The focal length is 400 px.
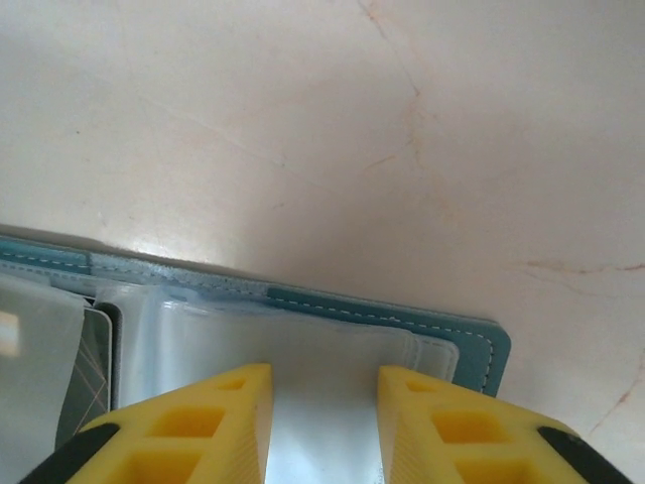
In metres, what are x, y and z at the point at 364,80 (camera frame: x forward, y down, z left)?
(0.080, -0.033, -0.009)

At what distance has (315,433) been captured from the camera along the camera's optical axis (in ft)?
0.331

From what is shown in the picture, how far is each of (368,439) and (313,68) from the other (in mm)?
89

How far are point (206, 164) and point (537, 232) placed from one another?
0.075 metres

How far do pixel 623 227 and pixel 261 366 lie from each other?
3.33 inches

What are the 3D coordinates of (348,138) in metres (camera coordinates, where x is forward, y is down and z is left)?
(0.084, -0.022, -0.006)

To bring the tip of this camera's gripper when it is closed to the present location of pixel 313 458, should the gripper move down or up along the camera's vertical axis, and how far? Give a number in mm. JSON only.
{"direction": "down", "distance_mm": 23}

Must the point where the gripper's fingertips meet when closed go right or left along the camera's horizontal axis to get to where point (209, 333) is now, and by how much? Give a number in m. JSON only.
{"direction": "left", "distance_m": 0.028}

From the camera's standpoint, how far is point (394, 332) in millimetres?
95

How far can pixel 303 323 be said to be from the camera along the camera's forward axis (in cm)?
9.5

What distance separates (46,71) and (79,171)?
0.071ft

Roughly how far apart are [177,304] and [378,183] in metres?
0.055

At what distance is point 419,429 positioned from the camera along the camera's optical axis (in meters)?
0.063

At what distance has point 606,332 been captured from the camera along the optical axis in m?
0.092

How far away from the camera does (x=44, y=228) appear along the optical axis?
0.309 ft

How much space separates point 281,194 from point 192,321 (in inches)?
1.48

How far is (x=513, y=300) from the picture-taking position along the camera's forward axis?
0.301 ft

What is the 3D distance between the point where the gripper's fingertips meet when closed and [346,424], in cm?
1.5

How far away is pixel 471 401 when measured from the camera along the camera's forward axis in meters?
0.072

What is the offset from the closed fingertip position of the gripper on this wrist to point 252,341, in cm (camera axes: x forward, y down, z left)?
(0.2, -1.0, 1.8)

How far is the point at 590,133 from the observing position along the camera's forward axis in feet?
0.263

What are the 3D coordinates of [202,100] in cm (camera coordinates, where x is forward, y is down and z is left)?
(8.3, -3.0, 2.5)
